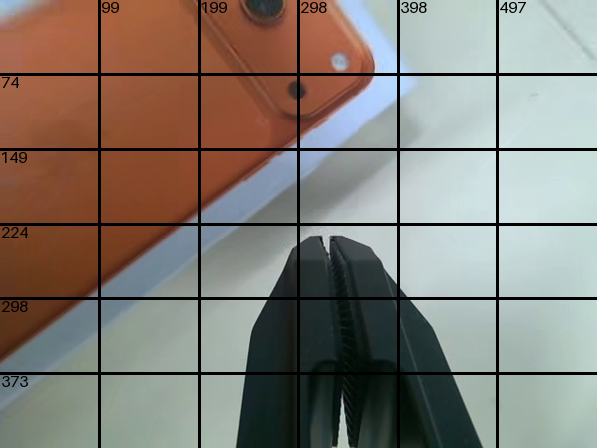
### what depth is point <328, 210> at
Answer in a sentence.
From the viewpoint of this photo, point <328, 210> is 5.3 inches away.

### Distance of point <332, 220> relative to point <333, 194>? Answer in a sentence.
The distance separating point <333, 194> and point <332, 220> is roughly 0.4 inches.

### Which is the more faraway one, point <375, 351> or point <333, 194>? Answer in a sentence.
Out of point <375, 351> and point <333, 194>, the one further from the camera is point <333, 194>.

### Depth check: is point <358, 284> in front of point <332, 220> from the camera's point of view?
yes

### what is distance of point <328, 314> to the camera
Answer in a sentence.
In this image, the depth of point <328, 314> is roughly 2.6 inches.

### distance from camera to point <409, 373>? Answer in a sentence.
The depth of point <409, 373> is 2.3 inches.

